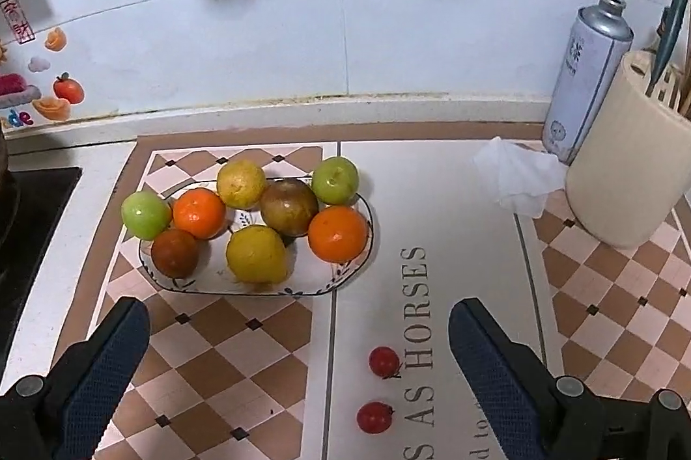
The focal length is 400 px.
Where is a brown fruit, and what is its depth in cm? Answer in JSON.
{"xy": [175, 249], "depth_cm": 41.1}
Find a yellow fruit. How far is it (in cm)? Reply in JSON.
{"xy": [254, 252], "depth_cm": 39.1}
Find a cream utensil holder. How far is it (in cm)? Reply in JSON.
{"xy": [642, 155], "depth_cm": 29.8}
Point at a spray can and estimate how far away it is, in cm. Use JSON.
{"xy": [598, 41], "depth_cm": 33.7}
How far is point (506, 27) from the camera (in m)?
0.431
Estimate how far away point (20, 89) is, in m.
0.559
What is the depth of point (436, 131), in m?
0.544
